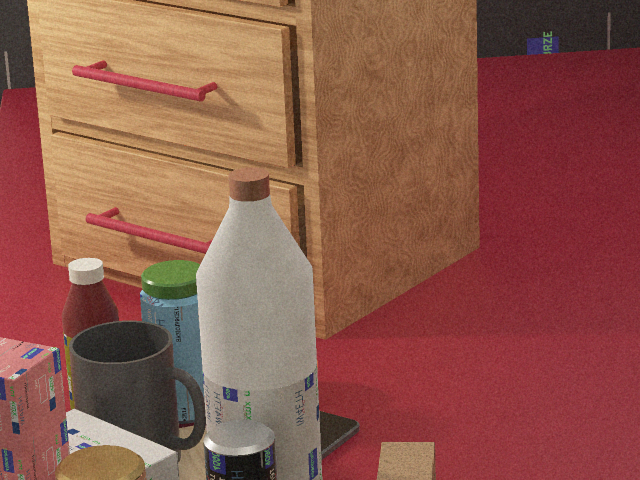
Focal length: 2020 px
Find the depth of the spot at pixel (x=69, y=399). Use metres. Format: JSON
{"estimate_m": 1.86}
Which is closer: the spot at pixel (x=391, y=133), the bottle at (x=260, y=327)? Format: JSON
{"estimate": "bottle at (x=260, y=327)"}
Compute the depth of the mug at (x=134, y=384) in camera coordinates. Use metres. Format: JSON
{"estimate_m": 1.67}
